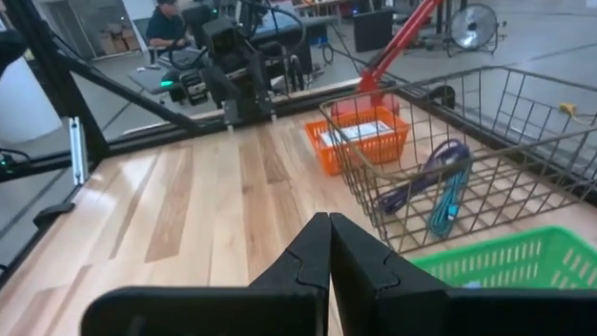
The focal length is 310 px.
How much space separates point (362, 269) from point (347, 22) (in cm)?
535.8

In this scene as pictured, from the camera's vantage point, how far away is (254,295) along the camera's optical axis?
35 millimetres

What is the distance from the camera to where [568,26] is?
3911 mm

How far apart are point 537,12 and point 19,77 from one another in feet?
21.708

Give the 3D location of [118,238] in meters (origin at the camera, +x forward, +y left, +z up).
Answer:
(0.444, 0.259, -0.101)

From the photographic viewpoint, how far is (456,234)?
13.65 inches

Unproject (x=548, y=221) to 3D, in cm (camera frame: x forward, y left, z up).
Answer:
(34.0, -27.9, -6.0)

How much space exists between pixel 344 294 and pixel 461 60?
13.977 feet

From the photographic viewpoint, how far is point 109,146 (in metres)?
0.718

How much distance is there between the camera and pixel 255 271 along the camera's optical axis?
348 mm

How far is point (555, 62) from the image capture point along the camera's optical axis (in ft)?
9.843

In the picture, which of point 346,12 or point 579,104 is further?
point 346,12

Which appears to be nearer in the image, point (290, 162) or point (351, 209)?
point (351, 209)

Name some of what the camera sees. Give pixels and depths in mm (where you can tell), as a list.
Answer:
- green bin (509, 260): 269 mm
- person (165, 20)

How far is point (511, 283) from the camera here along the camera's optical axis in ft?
0.909

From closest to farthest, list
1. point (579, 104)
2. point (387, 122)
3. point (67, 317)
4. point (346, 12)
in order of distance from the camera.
1. point (67, 317)
2. point (387, 122)
3. point (579, 104)
4. point (346, 12)

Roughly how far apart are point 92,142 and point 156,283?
0.481 meters

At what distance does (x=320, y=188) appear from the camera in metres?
0.469
